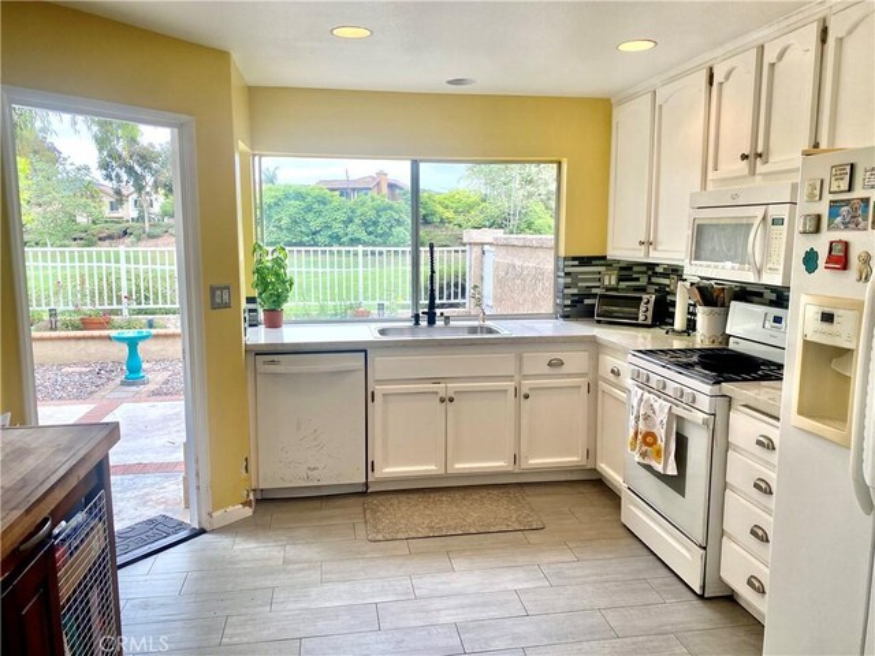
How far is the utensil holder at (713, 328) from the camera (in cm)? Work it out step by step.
Edge pixels: (711, 306), (711, 345)
Physical span ≈ 20.1 cm
Apparent span = 345 − 306 = 39 px
Focal length ≈ 620 px
Distance from the camera = focal length × physical span ÷ apparent span = 620 × 20.1 ÷ 39 = 319.5 cm
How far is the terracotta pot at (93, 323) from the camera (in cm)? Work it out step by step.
Edge pixels: (80, 323), (110, 321)
Physical span ≈ 18.6 cm
Apparent span = √((110 − 80)² + (323 − 321)²) = 30 px
Distance from the camera = focal length × physical span ÷ apparent span = 620 × 18.6 ÷ 30 = 384.4 cm
